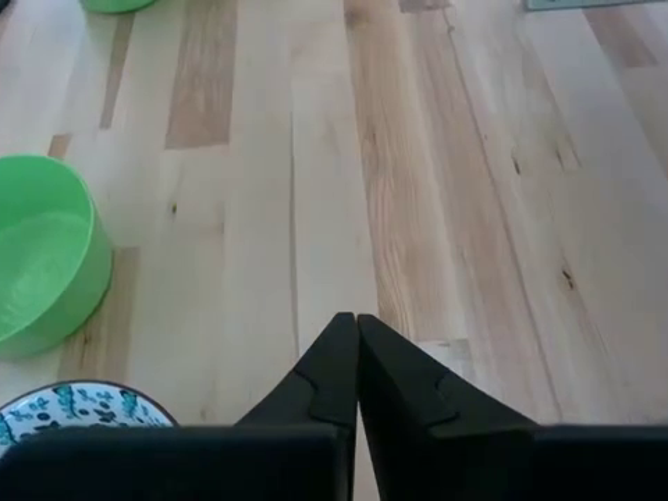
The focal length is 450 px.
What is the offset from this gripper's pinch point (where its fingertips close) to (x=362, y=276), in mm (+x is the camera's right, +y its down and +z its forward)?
(11, -5, 149)

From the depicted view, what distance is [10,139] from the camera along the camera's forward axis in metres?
0.325

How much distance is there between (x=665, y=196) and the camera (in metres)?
0.271

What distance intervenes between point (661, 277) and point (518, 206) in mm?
81

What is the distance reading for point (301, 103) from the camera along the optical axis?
1.059 ft

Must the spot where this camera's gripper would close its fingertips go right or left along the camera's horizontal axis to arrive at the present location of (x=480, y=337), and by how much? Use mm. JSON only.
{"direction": "right", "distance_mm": 70}

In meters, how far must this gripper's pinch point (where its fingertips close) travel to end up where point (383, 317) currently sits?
0.139

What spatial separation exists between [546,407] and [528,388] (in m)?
0.011

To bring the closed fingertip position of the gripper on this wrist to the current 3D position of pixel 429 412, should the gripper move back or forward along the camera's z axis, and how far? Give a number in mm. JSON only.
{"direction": "back", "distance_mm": 47}

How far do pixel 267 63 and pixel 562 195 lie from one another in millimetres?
227

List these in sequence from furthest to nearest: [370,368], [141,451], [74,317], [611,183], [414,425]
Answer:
1. [611,183]
2. [74,317]
3. [370,368]
4. [414,425]
5. [141,451]

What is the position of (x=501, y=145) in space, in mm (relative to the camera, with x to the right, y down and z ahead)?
(106, -67, 296)

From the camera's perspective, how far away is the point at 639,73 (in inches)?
12.47

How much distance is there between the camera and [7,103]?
0.343 m

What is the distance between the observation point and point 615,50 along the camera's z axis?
0.328m

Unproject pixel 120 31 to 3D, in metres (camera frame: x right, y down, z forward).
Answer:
(-0.181, -0.185, 0.375)

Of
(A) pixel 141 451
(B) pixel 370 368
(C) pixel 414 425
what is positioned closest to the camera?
(A) pixel 141 451

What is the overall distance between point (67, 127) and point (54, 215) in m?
0.083

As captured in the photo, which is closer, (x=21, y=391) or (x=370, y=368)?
(x=370, y=368)

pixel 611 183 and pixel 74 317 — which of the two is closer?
pixel 74 317

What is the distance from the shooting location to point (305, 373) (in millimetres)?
74

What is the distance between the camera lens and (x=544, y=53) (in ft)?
1.086

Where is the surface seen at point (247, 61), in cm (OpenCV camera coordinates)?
(-6.7, -14.5, 34.7)

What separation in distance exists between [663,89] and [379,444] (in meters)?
0.337

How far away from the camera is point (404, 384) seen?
71 millimetres

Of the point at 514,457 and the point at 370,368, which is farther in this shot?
the point at 370,368

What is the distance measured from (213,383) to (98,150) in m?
0.192
